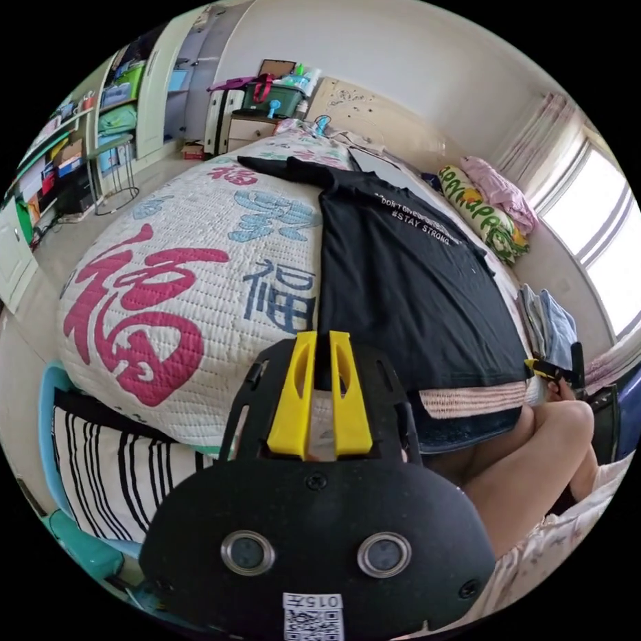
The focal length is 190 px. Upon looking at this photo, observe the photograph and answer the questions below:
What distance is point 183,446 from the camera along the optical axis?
0.235 meters

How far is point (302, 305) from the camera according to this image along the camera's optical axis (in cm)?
20.7

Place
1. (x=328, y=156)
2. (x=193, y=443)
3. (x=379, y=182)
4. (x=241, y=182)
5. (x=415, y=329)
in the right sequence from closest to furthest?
1. (x=193, y=443)
2. (x=415, y=329)
3. (x=241, y=182)
4. (x=379, y=182)
5. (x=328, y=156)

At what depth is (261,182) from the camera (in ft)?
1.149

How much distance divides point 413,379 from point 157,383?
0.892 ft

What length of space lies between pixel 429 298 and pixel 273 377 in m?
0.290

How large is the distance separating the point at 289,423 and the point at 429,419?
8.20 inches

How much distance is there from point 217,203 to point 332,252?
0.705 ft

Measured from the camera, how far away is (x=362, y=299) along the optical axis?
0.239m

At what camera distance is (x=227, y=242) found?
223mm

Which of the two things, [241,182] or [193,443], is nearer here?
[193,443]

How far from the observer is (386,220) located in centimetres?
39.6

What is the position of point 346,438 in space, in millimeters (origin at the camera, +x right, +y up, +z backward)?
(9, -42, -60)

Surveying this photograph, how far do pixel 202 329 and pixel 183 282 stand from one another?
0.183 ft

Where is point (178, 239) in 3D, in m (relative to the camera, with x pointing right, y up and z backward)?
(-0.175, 0.101, -0.187)

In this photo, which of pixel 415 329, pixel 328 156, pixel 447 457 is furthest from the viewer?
pixel 328 156

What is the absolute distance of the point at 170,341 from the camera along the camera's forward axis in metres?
0.143

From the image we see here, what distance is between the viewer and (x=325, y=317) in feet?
0.667

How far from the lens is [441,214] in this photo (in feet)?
2.134

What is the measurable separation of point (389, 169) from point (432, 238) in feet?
2.898

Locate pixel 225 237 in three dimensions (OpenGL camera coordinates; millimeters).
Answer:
(-126, 111, -226)

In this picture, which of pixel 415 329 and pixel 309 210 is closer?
pixel 415 329

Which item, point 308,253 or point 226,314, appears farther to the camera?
point 308,253
